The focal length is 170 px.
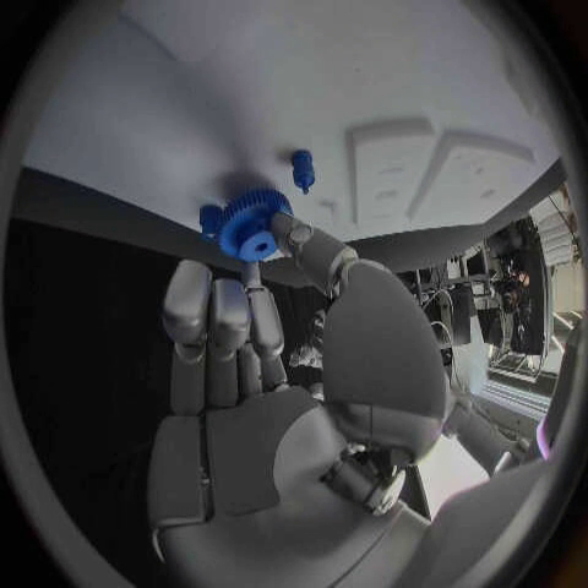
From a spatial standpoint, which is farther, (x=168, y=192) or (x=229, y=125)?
(x=168, y=192)

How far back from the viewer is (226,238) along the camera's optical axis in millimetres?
111

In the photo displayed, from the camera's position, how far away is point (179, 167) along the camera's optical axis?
0.08 m

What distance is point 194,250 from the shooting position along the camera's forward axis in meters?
0.23

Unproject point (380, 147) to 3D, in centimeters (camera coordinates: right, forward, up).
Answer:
(5.3, 7.3, 6.8)

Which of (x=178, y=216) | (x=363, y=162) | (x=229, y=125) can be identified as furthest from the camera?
(x=178, y=216)

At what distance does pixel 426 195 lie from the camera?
11.1 cm

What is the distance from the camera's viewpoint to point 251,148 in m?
0.08

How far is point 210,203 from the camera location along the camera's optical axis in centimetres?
12.4

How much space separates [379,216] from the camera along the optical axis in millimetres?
154

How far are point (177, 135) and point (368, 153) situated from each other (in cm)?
10.9

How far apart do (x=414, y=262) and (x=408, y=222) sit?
33.1 cm

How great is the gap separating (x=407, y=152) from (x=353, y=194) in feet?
0.19

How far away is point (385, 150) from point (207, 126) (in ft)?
0.33

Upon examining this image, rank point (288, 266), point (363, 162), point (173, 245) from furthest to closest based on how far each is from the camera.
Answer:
point (288, 266) > point (173, 245) > point (363, 162)

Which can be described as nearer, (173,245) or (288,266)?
(173,245)

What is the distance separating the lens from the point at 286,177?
0.357 feet

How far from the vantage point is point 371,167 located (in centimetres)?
8.9

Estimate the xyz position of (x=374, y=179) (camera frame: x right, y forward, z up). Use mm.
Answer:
(63, 101, 67)

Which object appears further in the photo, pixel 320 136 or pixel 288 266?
pixel 288 266

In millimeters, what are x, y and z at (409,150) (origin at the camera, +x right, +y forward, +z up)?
(74, 70, 71)

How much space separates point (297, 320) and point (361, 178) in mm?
1520
